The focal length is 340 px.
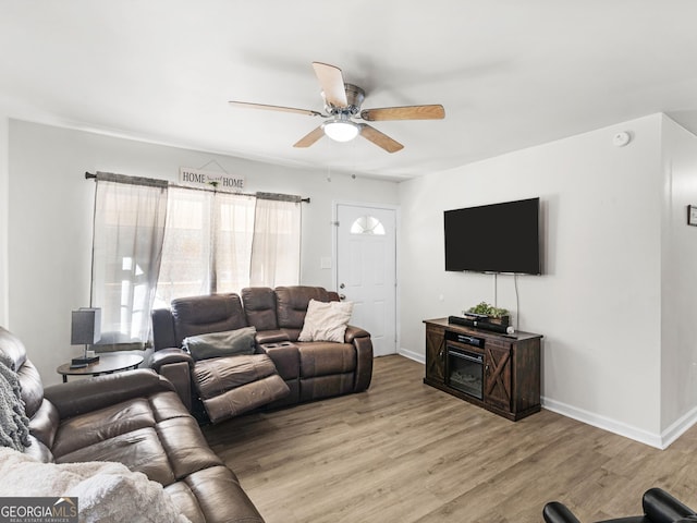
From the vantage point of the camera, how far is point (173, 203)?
355 cm

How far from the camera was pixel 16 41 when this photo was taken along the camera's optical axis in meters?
1.82

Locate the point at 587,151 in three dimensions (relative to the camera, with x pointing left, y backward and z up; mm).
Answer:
(-2099, -3014, 961)

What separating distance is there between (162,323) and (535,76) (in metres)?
3.55

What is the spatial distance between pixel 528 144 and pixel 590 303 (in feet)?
5.25

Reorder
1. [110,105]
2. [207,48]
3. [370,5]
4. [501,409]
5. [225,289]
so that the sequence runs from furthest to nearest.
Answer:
[225,289] > [501,409] > [110,105] > [207,48] > [370,5]

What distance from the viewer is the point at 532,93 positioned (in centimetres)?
235

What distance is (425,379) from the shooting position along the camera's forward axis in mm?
3912

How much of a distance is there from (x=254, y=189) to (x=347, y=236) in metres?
1.41

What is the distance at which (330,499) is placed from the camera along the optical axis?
2.01 meters

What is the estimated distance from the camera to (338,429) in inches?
111

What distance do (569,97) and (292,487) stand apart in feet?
10.4

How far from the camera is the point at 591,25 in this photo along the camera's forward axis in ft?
5.46

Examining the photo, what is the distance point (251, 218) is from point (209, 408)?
214 centimetres

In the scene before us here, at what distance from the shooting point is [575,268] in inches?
121

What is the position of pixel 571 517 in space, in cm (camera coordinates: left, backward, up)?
(-77, -119, -89)

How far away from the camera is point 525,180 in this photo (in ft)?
11.5

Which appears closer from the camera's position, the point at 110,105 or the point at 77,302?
the point at 110,105

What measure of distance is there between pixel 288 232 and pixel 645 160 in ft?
11.3

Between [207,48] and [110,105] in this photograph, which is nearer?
[207,48]

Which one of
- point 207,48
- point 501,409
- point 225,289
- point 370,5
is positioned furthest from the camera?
point 225,289

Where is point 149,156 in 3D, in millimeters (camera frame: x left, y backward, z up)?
(2005, -3463, 1060)

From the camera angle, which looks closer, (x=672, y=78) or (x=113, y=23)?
(x=113, y=23)
